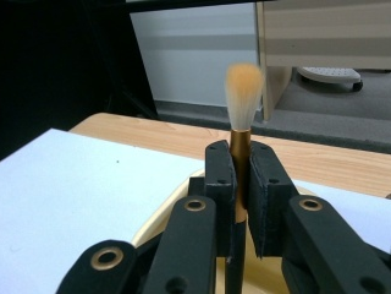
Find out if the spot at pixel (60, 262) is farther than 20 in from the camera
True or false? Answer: False.
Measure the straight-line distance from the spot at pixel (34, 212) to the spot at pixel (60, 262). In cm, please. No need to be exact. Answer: The distance is about 10 cm.
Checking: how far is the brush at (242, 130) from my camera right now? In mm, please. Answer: It's roughly 94 mm from the lens.
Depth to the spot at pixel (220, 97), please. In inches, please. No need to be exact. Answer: Estimated at 61 in.
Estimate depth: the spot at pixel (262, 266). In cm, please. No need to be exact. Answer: It's about 20 cm away.
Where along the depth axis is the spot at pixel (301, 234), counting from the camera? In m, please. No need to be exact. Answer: About 0.06 m from the camera.
